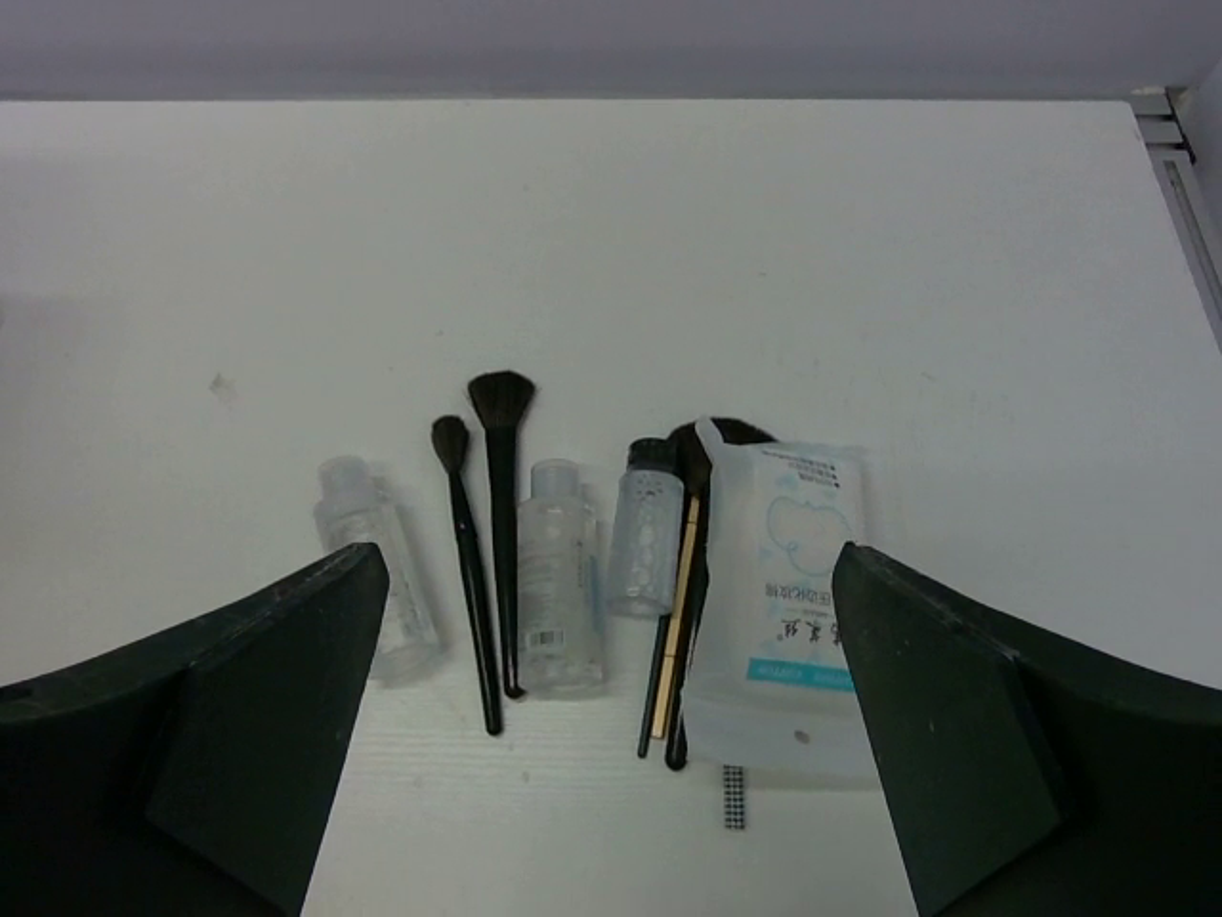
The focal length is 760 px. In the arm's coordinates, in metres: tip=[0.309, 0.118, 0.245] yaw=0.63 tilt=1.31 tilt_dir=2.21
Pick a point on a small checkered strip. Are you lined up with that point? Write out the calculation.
Small checkered strip: at (730, 799)
Going straight down, the gripper lands at: (632, 718)
Gap right in the image ≈ 0.046 m
Gap up in the image ≈ -0.037 m
Image right, in the arm's axes = (cos(yaw), sin(yaw)) = (cos(0.63), sin(0.63)) = (0.808, 0.589)
Image up, in the arm's axes = (-sin(yaw), cos(yaw)) = (-0.589, 0.808)
Move = gap right · image right + gap up · image up = 0.046 · (0.808, 0.589) + (-0.037) · (-0.589, 0.808) = (0.059, -0.003) m
Goal = tip + move = (0.309, 0.118) + (0.059, -0.003) = (0.368, 0.115) m
Distance to move = √(0.059² + (-0.003)²) = 0.059 m
Lined up (within 0.02 m)? 0.059 ≥ 0.02, so no
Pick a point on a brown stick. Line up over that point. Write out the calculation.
Brown stick: at (673, 633)
Going straight down, the gripper lands at: (632, 718)
Gap right in the image ≈ 0.022 m
Gap up in the image ≈ 0.040 m
Image right, in the arm's axes = (cos(yaw), sin(yaw)) = (cos(0.63), sin(0.63)) = (0.808, 0.589)
Image up, in the arm's axes = (-sin(yaw), cos(yaw)) = (-0.589, 0.808)
Move = gap right · image right + gap up · image up = 0.022 · (0.808, 0.589) + 0.040 · (-0.589, 0.808) = (-0.006, 0.045) m
Goal = tip + move = (0.309, 0.118) + (-0.006, 0.045) = (0.303, 0.163) m
Distance to move = √((-0.006)² + 0.045²) = 0.045 m
Already lined up (within 0.02 m)? 0.045 ≥ 0.02, so no
